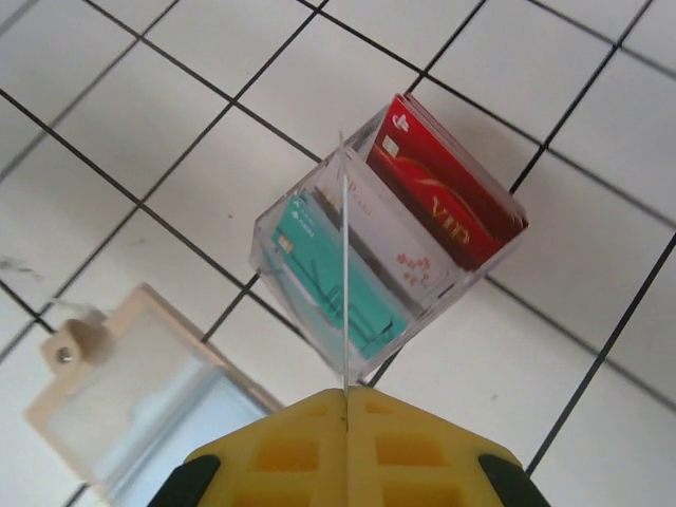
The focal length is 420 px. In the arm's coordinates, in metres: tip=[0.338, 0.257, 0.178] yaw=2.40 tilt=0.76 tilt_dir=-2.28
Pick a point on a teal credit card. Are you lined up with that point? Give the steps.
Teal credit card: pixel (306, 237)
Going straight down, the gripper lands at: (356, 396)
Gap right in the picture ≈ -0.025 m
Gap up in the picture ≈ 0.085 m
Picture right, in the arm's axes = (cos(yaw), sin(yaw)) = (cos(2.40), sin(2.40)) = (-0.737, 0.675)
Picture up, in the arm's axes = (-sin(yaw), cos(yaw)) = (-0.675, -0.737)
Move = gap right * picture right + gap up * picture up = -0.025 * (-0.737, 0.675) + 0.085 * (-0.675, -0.737) = (-0.039, -0.080) m
Goal = tip + move = (0.338, 0.257) + (-0.039, -0.080) = (0.299, 0.177) m
Distance to move = sqrt((-0.039)^2 + (-0.080)^2) = 0.089 m
Lined up (within 0.02 m)? 0.089 >= 0.02, so no
